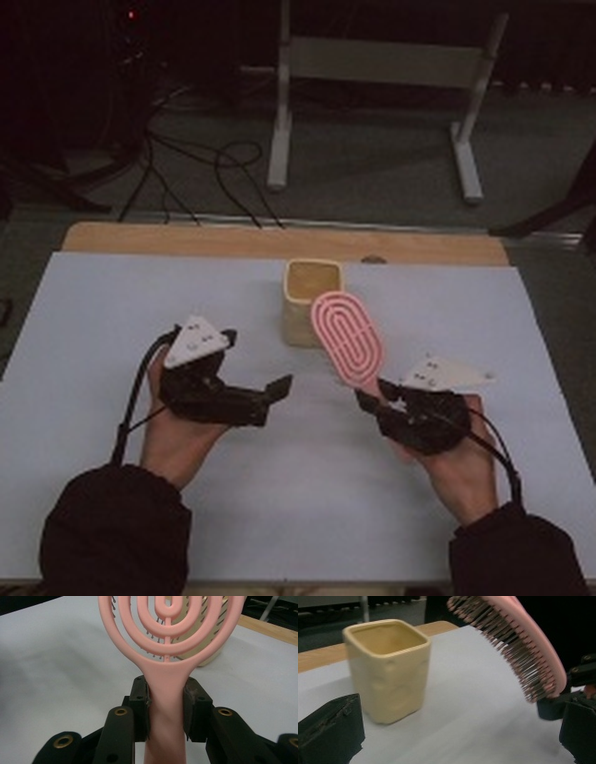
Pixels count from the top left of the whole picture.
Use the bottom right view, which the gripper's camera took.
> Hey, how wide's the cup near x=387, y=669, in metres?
Probably around 0.10 meters.
